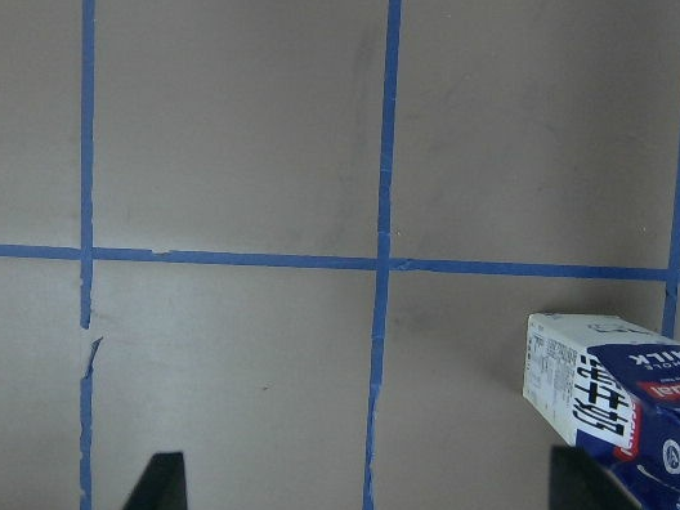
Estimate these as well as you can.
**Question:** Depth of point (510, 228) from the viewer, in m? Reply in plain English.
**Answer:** Along the camera's viewing axis, point (510, 228) is 0.490 meters out.

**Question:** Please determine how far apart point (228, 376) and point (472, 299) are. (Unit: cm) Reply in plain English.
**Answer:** Point (228, 376) and point (472, 299) sit about 21.4 centimeters from each other.

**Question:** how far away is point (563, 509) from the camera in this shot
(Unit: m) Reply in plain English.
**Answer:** From the lens, point (563, 509) is about 0.140 meters away.

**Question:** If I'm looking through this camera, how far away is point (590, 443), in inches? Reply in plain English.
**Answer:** The range from the camera to point (590, 443) is 15.1 inches.

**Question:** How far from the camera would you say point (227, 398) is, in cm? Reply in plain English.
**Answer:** The range from the camera to point (227, 398) is 50.5 centimeters.

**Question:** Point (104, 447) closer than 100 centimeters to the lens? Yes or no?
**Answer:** Yes

